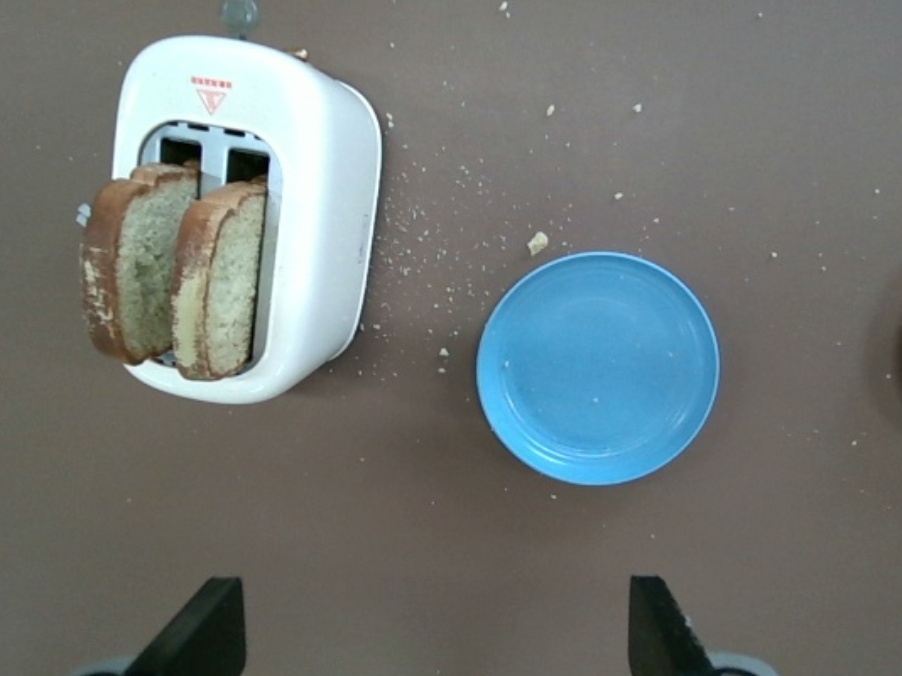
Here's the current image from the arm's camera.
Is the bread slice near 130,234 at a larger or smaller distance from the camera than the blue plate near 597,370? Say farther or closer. Closer
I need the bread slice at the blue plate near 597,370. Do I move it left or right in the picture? Right
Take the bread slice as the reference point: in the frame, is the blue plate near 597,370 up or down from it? Down
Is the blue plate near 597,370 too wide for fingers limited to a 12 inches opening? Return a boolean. False
